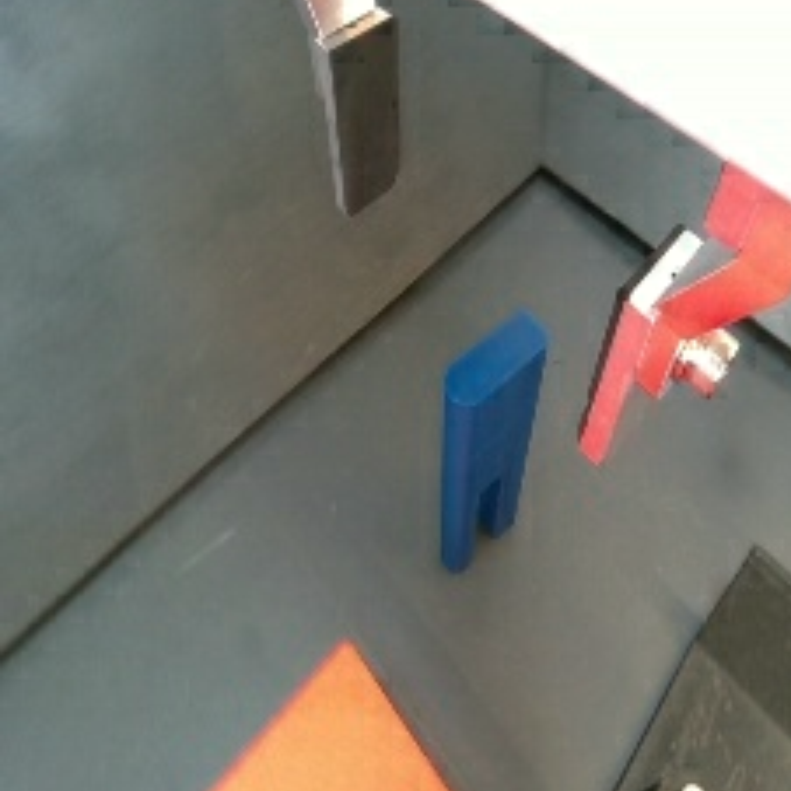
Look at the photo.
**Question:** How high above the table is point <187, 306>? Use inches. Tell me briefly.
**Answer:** Relative to the table, the height of point <187, 306> is 1.9 inches.

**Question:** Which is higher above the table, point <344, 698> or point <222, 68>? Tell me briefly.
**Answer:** The one that's higher is point <222, 68>.

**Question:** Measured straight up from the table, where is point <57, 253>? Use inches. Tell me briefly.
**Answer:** Relative to the table, the height of point <57, 253> is 3.1 inches.

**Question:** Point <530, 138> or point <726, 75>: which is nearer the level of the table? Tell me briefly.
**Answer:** The one that's lower is point <530, 138>.

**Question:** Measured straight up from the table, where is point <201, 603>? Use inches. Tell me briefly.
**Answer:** Measured up from the table, point <201, 603> is at 0.0 inches.

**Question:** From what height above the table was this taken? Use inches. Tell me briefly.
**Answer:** The camera is 9.6 inches above the table.

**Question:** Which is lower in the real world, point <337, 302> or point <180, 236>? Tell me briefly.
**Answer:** The one that's lower is point <337, 302>.

